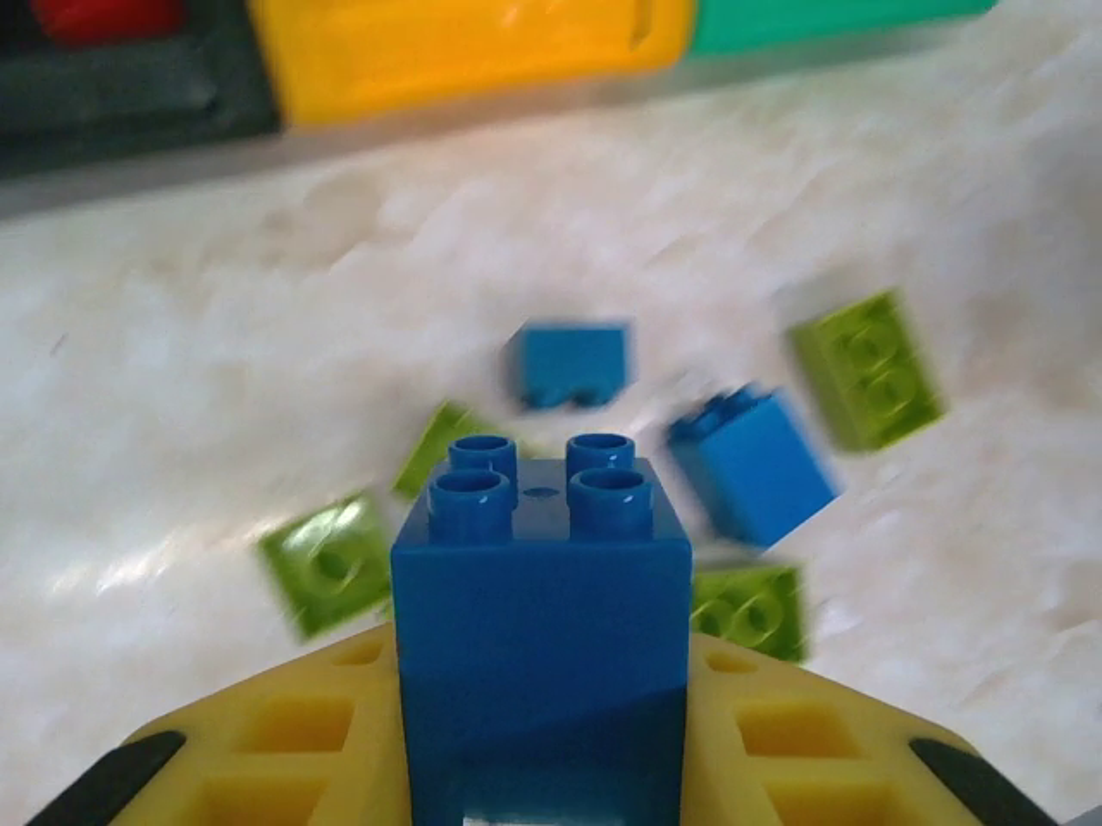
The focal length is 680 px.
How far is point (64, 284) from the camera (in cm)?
19.7
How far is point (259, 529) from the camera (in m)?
0.20
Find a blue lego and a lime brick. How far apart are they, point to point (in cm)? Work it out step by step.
Blue lego: pixel (544, 584), depth ≈ 6.8 cm
Lime brick: pixel (858, 357), depth ≈ 22.4 cm
Offset in the image plane ≈ 11.1 cm
Depth offset = 22.4 - 6.8 = 15.6 cm
Total distance = √(offset in the image plane² + depth offset²) = √(11.1² + 15.6²) = 19.1 cm
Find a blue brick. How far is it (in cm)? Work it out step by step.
Position in the image: (560, 362)
Edges: (568, 324), (568, 401)
Apparent size = 401 - 324 = 77 px
True size ≈ 2.2 cm
Distance from the camera = focal length × true size / apparent size = 680 × 2.2 / 77 = 19.4 cm
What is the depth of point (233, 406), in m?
0.20
